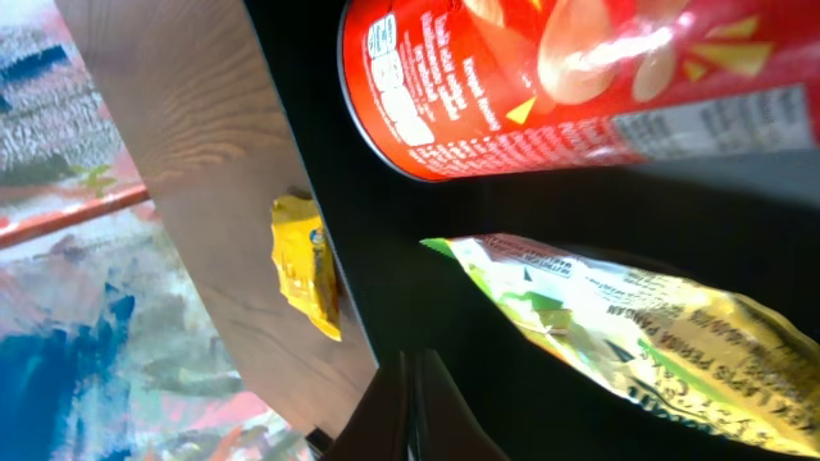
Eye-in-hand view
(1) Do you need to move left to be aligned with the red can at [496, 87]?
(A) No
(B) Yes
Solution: A
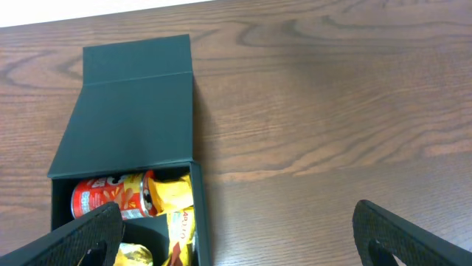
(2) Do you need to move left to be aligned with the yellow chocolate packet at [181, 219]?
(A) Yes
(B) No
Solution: A
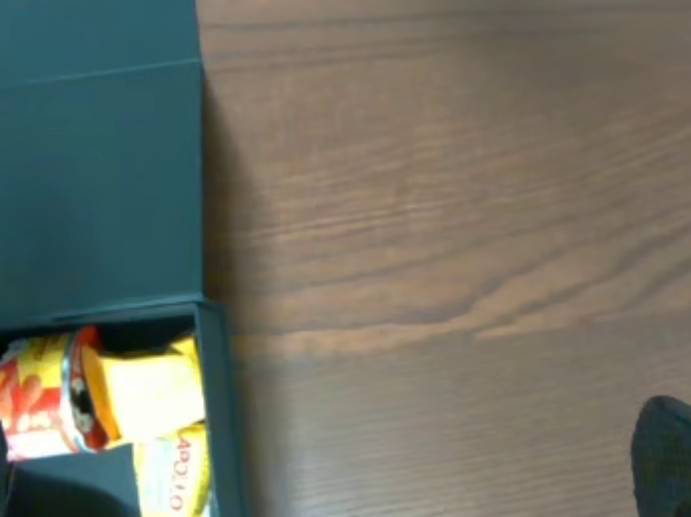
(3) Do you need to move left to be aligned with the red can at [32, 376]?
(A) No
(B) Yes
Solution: B
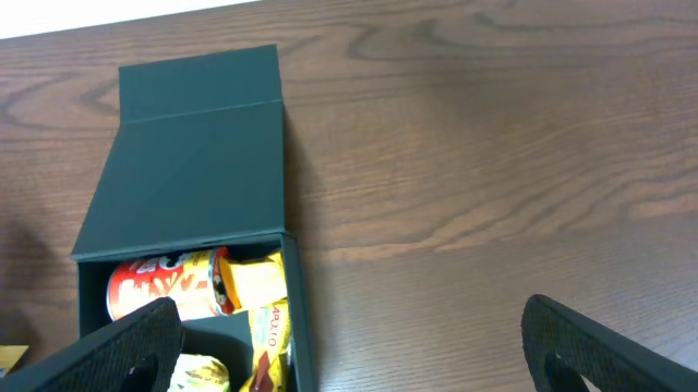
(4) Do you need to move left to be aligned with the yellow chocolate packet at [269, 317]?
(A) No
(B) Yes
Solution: B
